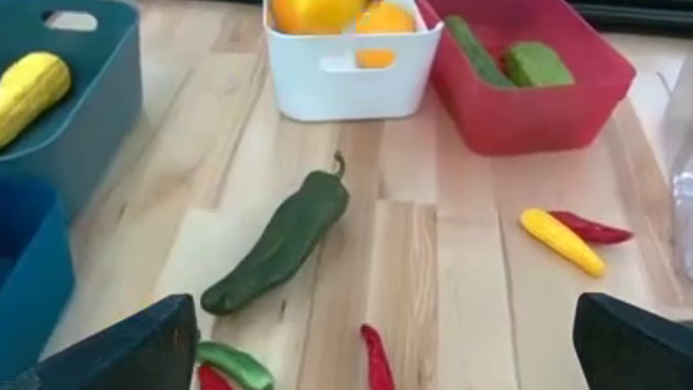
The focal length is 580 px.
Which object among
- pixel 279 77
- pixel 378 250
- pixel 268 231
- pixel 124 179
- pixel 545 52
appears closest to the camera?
pixel 268 231

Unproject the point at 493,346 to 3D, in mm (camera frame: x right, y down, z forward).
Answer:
(86, 89, 333)

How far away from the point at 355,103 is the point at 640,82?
288 millimetres

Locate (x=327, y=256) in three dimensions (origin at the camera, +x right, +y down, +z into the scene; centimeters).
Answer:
(-1.3, 4.1, 37.8)

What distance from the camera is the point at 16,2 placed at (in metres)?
0.461

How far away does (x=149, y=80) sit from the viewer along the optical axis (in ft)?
1.713

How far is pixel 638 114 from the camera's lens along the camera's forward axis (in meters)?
0.517

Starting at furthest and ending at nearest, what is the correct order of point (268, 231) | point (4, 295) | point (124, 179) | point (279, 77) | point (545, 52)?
1. point (545, 52)
2. point (279, 77)
3. point (124, 179)
4. point (268, 231)
5. point (4, 295)

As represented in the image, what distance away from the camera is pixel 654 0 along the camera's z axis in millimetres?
655

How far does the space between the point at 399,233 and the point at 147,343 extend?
319mm

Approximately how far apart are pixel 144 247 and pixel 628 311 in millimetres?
334

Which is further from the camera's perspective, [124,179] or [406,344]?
[124,179]

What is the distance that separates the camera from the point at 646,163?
1.529ft

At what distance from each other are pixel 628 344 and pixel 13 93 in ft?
1.545

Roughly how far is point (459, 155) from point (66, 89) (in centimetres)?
33.3

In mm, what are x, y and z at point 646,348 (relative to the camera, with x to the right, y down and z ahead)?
(45, 23, 85)

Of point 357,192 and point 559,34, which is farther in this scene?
point 559,34

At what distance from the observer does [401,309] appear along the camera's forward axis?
0.349 meters

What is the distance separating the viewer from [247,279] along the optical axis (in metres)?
0.329

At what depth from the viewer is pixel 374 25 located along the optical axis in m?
0.513

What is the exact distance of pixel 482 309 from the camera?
352 mm

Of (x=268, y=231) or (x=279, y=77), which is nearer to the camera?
(x=268, y=231)

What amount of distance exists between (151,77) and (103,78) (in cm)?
14.8
